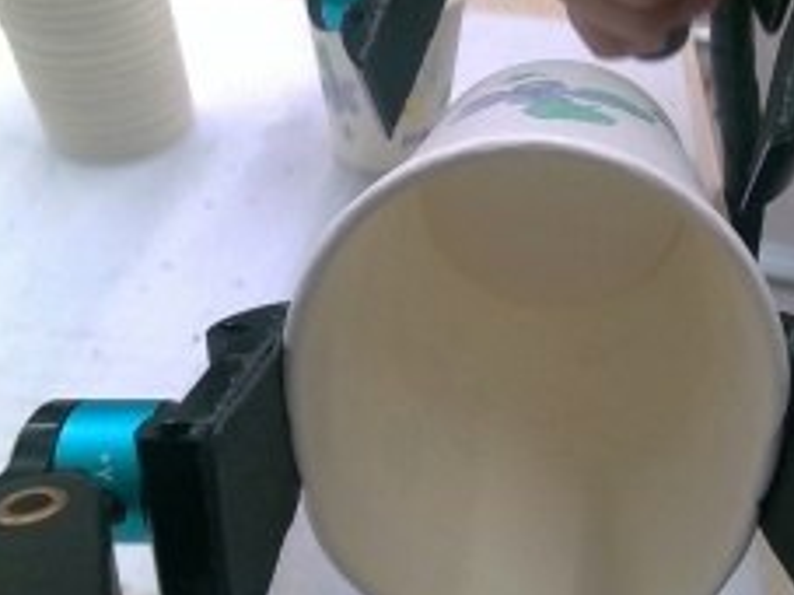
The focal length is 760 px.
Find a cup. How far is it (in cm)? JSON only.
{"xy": [536, 351], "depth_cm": 15.2}
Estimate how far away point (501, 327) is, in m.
0.16
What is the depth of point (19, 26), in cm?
31.5
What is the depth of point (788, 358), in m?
0.09
